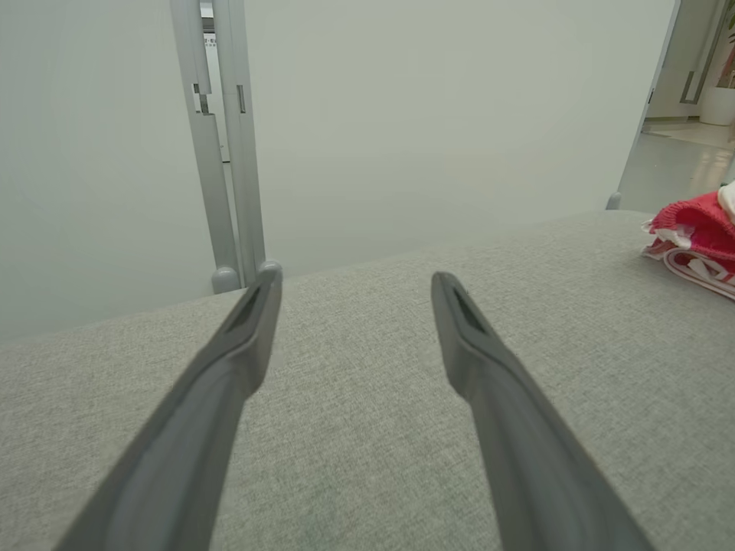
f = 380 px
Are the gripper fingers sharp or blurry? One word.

Blurry

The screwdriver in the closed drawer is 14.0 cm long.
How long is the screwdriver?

The screwdriver is 14.0 cm long.

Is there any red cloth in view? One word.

Yes

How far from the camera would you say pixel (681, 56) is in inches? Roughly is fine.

121 inches.

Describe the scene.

Two grey gripper fingers reach over a grey, fabric-like surface. Pale panels with grey metal edges stand behind it, and a folded red and white cloth lies at the right. Part of a room with a shiny floor and a white plant pot shows at the upper right.

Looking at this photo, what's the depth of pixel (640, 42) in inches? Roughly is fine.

31 inches.

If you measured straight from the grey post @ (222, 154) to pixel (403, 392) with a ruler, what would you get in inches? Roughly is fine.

17 inches.

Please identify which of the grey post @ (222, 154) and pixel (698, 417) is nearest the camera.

Pixel (698, 417).

